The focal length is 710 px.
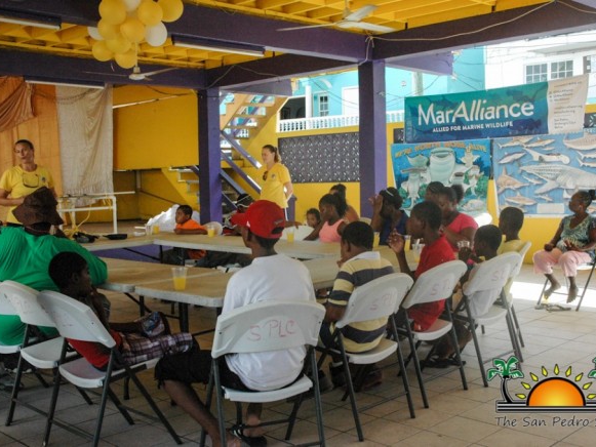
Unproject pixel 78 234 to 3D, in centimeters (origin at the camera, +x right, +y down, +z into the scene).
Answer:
(-192, 9, 621)

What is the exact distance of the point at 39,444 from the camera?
3.62 metres

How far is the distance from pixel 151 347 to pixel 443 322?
69.9 inches

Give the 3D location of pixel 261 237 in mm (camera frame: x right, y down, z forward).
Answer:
(-165, 62, 3155)

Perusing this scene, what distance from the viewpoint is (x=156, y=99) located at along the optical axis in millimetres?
13227

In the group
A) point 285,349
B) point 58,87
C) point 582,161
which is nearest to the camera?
point 285,349

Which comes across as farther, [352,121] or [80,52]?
[352,121]

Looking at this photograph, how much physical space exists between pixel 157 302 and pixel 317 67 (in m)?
4.20

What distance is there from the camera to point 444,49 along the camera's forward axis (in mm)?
8382

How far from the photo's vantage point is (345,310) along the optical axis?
3.43 metres

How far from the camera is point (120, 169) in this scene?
48.9 feet

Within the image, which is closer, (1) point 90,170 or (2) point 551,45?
(1) point 90,170

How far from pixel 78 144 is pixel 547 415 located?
32.9 feet

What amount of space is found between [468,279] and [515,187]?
4.27 metres

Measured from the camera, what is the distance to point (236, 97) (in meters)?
13.8

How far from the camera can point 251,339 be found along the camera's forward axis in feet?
9.62

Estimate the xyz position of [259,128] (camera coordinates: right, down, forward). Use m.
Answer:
(-0.83, -2.02, 15.01)

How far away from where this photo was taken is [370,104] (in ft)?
29.7

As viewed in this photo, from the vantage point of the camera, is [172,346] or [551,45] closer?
[172,346]

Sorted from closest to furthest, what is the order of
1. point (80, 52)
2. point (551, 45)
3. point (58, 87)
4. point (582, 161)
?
point (582, 161), point (80, 52), point (58, 87), point (551, 45)

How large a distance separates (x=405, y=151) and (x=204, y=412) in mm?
6666

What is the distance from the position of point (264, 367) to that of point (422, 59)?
787cm

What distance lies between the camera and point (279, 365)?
9.96ft
